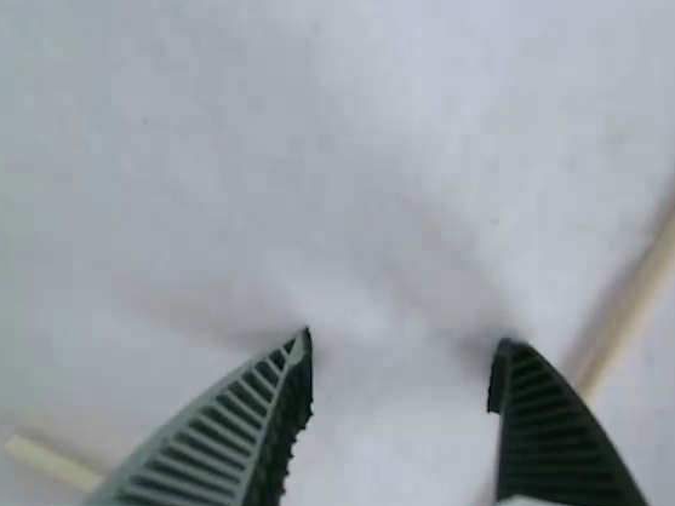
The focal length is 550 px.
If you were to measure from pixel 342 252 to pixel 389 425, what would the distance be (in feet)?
0.174

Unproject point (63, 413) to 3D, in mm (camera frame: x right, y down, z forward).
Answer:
(-74, 44, 150)

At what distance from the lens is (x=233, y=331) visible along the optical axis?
140mm

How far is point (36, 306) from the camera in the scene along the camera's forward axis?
138mm

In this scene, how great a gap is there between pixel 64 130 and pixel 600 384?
0.144m

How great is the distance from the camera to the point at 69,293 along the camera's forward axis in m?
0.137

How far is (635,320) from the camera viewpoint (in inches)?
5.33

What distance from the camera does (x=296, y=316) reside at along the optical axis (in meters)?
0.138

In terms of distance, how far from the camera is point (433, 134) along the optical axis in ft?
0.396

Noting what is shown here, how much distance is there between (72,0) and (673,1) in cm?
12.2

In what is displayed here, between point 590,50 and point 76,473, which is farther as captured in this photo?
point 76,473

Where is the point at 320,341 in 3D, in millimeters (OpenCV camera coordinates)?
(-4, 23, 141)

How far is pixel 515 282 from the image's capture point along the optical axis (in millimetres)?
134

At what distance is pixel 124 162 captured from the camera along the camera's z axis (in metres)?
0.124

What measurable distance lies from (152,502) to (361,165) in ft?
0.255

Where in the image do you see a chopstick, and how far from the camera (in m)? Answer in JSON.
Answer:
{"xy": [665, 257], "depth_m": 0.129}

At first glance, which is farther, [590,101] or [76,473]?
[76,473]
